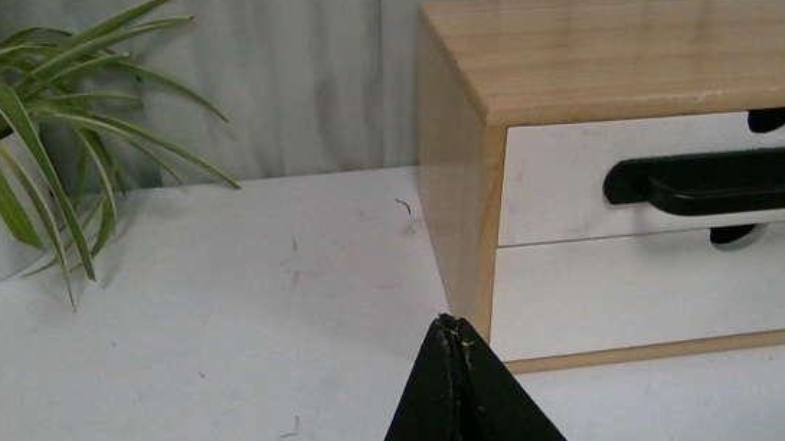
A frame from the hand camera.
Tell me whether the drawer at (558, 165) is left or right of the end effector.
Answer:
right
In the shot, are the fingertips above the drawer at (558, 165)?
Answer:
no
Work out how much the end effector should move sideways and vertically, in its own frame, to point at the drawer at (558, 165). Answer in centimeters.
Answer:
right by 8.9 cm, then down by 7.6 cm
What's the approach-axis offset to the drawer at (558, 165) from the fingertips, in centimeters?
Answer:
20.9 cm
